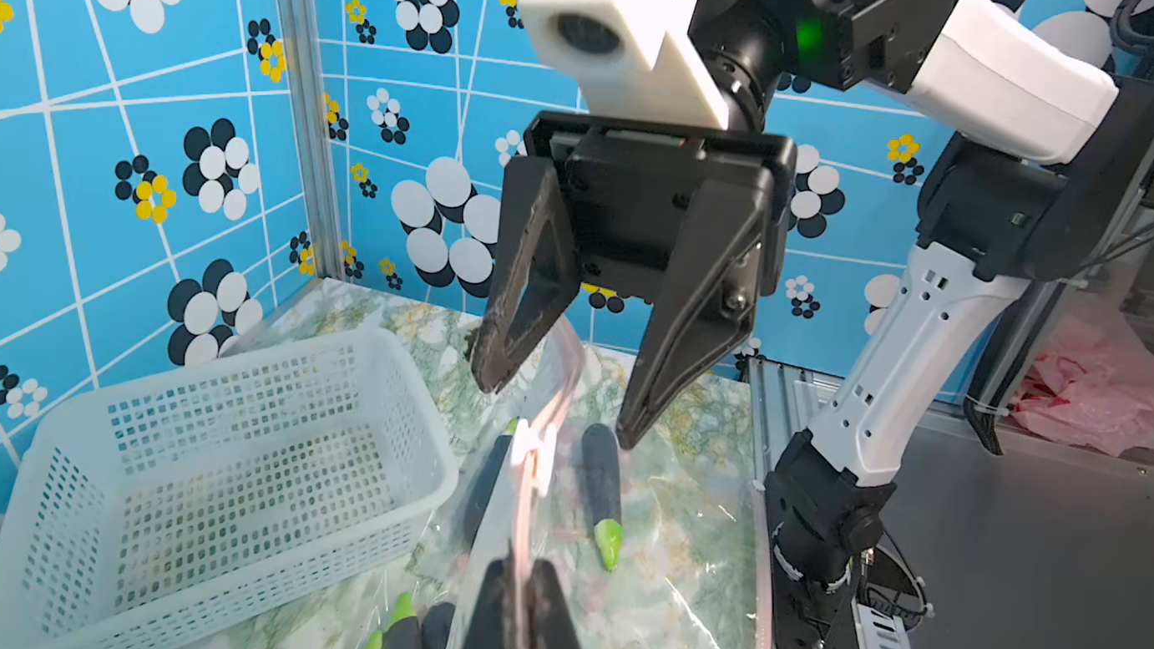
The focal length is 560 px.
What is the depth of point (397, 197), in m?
0.954
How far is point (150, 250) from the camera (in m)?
0.694
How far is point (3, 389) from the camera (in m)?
0.558
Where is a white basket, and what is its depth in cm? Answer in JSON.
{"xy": [225, 484], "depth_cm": 62.0}
